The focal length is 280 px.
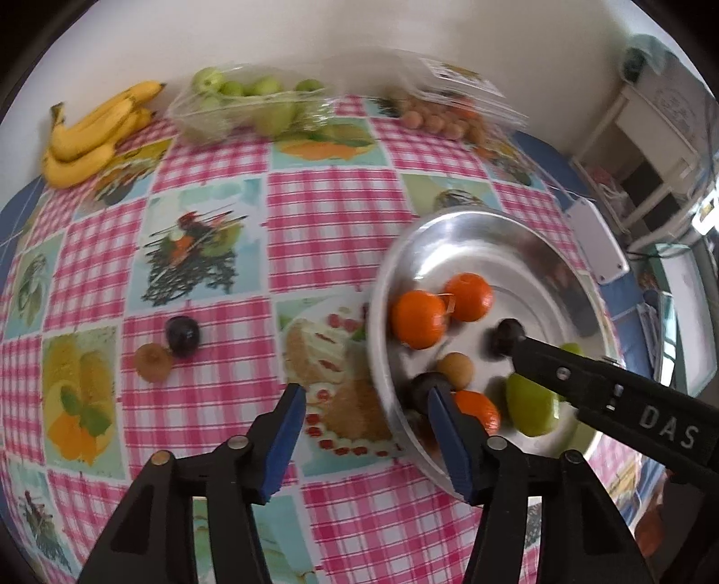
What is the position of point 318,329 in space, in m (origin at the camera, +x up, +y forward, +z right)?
(-0.009, 0.180, -0.030)

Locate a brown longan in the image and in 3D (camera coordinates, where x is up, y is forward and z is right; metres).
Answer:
[153,362], at (-0.028, 0.129, -0.126)

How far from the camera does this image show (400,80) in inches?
9.16

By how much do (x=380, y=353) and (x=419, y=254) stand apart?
87 mm

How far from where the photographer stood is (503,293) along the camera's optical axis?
22.2cm

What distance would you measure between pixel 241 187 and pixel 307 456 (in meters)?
0.222

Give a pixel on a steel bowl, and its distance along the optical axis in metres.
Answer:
(378, 315), 0.155 metres

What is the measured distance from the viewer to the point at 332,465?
0.492ft

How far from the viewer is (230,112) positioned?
0.611ft

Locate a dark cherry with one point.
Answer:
(425, 389)

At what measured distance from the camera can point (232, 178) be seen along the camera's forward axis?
0.693 ft

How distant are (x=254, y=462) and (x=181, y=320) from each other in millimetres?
116

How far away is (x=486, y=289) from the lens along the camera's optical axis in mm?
181

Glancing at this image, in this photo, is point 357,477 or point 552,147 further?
point 552,147

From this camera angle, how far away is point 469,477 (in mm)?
64

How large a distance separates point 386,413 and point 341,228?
14.5 cm

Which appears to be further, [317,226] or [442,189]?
[442,189]

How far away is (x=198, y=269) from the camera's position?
17.8cm

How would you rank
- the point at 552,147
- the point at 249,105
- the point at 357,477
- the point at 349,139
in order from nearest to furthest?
the point at 357,477, the point at 249,105, the point at 349,139, the point at 552,147

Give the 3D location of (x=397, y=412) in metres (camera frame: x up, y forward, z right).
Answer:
(-0.050, 0.137, 0.017)
